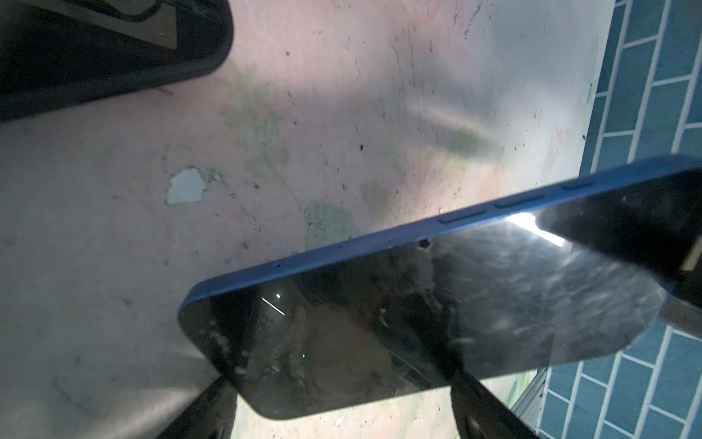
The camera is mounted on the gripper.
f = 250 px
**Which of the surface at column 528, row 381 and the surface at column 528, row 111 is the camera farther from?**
the surface at column 528, row 381

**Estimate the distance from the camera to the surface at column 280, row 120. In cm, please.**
9.2 cm

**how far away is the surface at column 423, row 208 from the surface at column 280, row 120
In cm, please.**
10.2 cm

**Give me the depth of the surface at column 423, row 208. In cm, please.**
15.7 cm

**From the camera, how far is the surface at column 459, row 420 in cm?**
8.5 cm

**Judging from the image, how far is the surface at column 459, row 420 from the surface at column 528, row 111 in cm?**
26.3 cm

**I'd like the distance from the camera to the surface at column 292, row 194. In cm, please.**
10.0 cm

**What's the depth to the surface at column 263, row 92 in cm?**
8.7 cm

